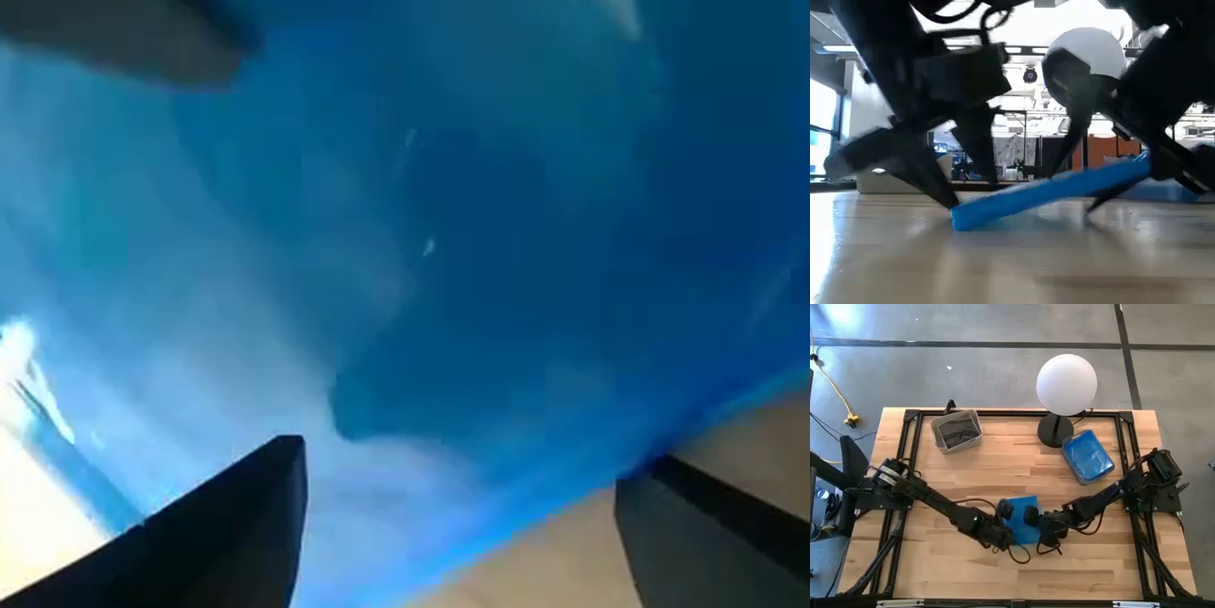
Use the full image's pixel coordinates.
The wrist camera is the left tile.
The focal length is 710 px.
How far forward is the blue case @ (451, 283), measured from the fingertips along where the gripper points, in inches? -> The blue case @ (451, 283) is 0.6 in ahead.
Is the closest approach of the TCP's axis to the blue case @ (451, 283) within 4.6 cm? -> yes
